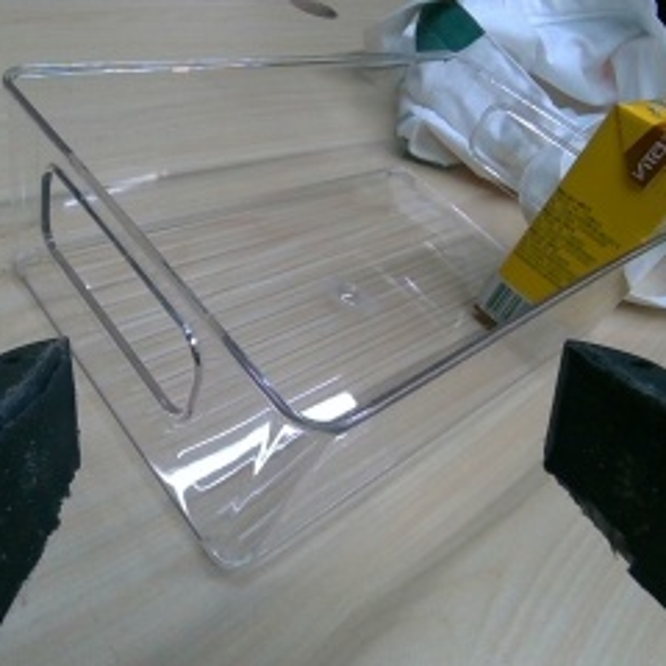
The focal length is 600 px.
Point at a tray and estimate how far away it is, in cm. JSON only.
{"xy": [259, 262], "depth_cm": 28.9}
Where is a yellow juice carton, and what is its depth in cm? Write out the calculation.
Pixel: (664, 154)
Edge pixels: (564, 177), (640, 245)
Apparent size = √((640 - 564)² + (245 - 177)²) = 102 px
Physical size ≈ 4.0 cm
Depth = focal length × physical size / apparent size = 600 × 4.0 / 102 = 23.5 cm
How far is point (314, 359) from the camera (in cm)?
25.5
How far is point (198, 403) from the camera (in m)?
0.16
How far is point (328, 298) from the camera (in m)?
0.28
